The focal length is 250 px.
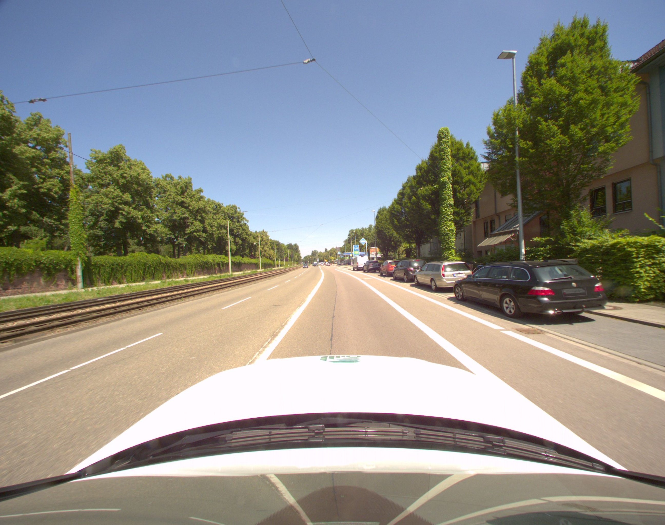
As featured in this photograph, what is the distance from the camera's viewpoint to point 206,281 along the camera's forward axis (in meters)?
26.8

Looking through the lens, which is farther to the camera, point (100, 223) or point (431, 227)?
point (100, 223)

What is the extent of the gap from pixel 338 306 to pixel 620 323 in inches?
276

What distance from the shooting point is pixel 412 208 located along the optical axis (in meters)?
21.9

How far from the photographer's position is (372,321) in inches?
252

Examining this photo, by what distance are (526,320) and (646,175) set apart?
1060 centimetres

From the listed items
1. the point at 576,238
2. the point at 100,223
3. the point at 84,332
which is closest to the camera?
the point at 84,332

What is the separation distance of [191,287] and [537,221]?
1015 inches

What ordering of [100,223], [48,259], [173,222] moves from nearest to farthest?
[48,259], [100,223], [173,222]

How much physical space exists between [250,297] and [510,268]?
10305mm

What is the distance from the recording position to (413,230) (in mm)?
27376

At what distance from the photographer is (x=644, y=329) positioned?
16.9ft

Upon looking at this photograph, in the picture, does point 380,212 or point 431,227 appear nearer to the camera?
point 431,227

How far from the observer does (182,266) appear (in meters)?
33.3

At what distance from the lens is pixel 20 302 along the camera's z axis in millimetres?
11210

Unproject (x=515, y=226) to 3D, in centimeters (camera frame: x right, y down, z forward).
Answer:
(1120, -215, 1561)

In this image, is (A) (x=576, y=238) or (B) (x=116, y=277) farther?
(B) (x=116, y=277)

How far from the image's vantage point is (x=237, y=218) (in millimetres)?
62823

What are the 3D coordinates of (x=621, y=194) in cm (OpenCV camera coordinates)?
(1599, -368, 1400)

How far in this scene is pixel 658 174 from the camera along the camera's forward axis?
33.2 feet

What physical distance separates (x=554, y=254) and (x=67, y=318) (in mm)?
19017

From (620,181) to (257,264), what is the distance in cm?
7053

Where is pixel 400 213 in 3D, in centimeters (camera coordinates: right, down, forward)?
(703, -522, 2750)
